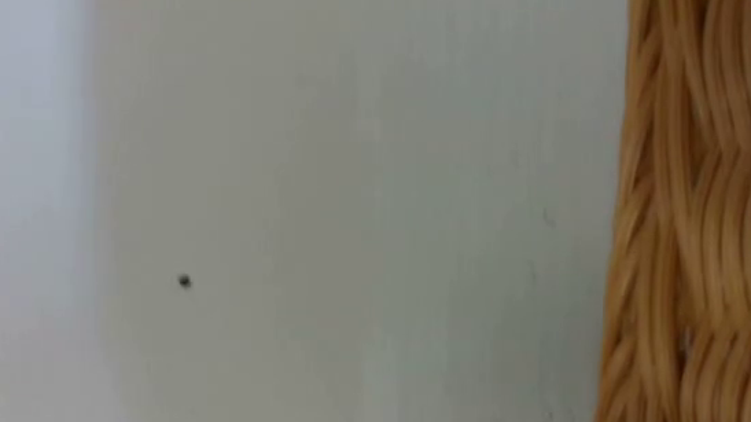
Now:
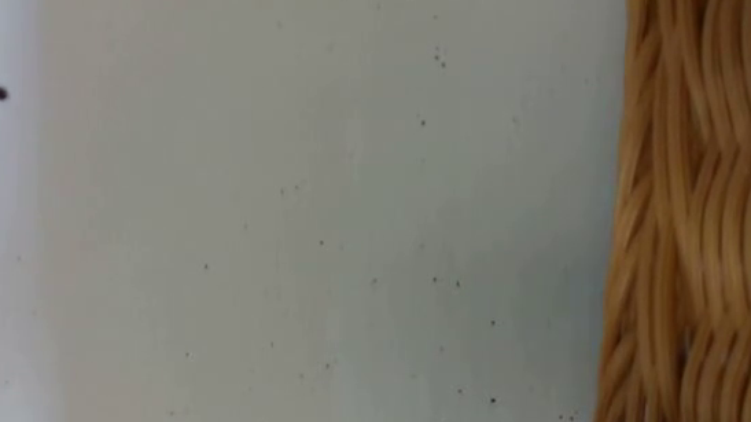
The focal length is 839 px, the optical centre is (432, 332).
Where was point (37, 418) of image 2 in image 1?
out of view
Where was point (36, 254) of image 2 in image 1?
[215, 417]
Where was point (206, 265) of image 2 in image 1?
[353, 419]
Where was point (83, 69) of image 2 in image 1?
[255, 260]
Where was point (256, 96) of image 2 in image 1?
[395, 270]
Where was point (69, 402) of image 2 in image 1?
out of view
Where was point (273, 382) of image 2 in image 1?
out of view
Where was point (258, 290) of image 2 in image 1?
out of view
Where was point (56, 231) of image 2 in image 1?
[232, 396]
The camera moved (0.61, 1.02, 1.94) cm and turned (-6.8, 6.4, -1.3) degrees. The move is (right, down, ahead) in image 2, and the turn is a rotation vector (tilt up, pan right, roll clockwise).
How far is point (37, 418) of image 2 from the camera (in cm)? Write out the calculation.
Same point in image 1: out of view, so can't triangulate
Depth by eye: about 16.0 cm
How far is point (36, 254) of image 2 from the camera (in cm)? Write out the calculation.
Same point in image 1: (215, 417)
Lens distortion: small
Corrected for the turn = (215, 417) rotated by (6.8, -6.4, 1.3) degrees = (112, 312)
Parallax in x = 112 - 36 = 76 px
Pixels from centre = 112 - 432 = -320 px
Depth = (focal length * move right - pixels from centre * move ahead) / parallax = (839 * 0.61 - (-320) * 1.94) / 76 = (511.79 - (-620.8)) / 76 = 1132.59 / 76 = 14.9 cm
